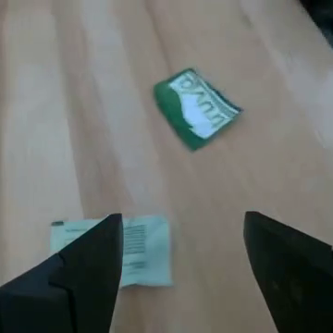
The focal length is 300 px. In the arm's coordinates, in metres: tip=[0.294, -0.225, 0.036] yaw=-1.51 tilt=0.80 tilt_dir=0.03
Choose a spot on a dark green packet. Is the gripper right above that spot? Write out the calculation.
Dark green packet: at (197, 107)
Going straight down, the gripper lands at: (171, 247)
Gap right in the picture ≈ 0.018 m
Gap up in the picture ≈ 0.084 m
Picture right, in the arm's axes = (cos(yaw), sin(yaw)) = (cos(-1.51), sin(-1.51)) = (0.061, -0.998)
Picture up, in the arm's axes = (-sin(yaw), cos(yaw)) = (0.998, 0.061)
Move = gap right × picture right + gap up × picture up = 0.018 × (0.061, -0.998) + 0.084 × (0.998, 0.061) = (0.085, -0.013) m
Goal = tip + move = (0.294, -0.225) + (0.085, -0.013) = (0.379, -0.238) m
Distance to move = √(0.085² + (-0.013)²) = 0.086 m
Lined up (within 0.02 m)? 0.086 ≥ 0.02, so no
